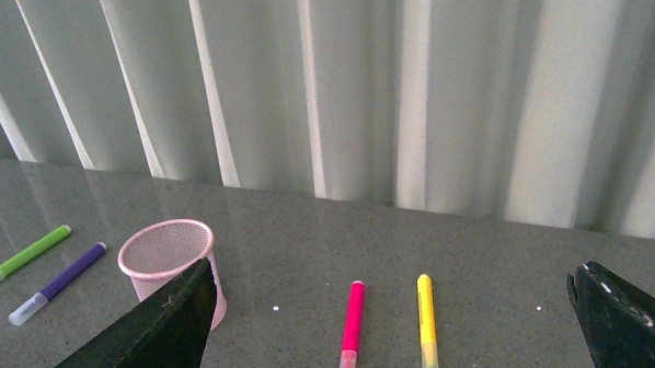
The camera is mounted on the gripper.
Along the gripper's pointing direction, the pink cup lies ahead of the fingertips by 29.9 cm.
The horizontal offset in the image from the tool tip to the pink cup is 20.9 cm left.
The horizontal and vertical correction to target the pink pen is 0.5 cm left and 28.9 cm down.
